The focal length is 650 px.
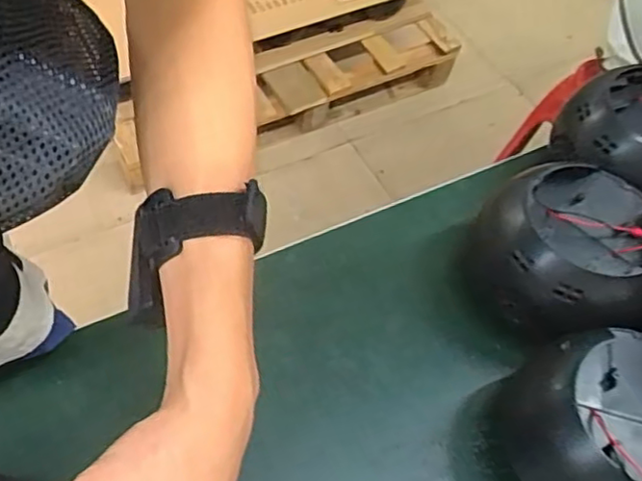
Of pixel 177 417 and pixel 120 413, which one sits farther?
pixel 120 413

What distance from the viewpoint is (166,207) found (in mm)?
307

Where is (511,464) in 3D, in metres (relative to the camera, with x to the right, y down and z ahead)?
(0.122, 0.146, 0.432)

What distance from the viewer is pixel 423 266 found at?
1.749 feet

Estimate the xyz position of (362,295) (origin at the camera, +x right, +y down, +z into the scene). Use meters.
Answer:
(0.031, 0.044, 0.516)

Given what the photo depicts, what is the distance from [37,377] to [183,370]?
206 mm

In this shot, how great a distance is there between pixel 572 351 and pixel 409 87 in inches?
55.40

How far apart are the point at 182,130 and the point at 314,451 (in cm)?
25.0

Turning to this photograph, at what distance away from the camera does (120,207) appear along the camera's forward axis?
1386 mm

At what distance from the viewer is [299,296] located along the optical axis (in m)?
0.520

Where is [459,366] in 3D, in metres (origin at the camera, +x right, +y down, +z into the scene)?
(0.100, 0.093, 0.489)

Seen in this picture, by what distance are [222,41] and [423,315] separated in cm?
27.7

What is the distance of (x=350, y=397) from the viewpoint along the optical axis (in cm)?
47.3

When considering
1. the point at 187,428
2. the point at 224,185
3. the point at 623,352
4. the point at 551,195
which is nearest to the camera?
the point at 187,428

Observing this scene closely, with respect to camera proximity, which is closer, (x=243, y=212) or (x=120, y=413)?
(x=243, y=212)

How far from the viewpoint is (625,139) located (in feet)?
1.718

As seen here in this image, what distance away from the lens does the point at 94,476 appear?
0.262 metres

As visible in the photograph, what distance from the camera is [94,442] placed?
1.361 ft

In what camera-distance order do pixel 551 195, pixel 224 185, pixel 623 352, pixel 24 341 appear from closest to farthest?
1. pixel 224 185
2. pixel 24 341
3. pixel 623 352
4. pixel 551 195

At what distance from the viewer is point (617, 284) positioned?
0.455m

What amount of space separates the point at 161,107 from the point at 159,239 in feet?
0.213

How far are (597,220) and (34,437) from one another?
0.415 m

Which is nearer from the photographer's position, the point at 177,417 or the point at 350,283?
the point at 177,417
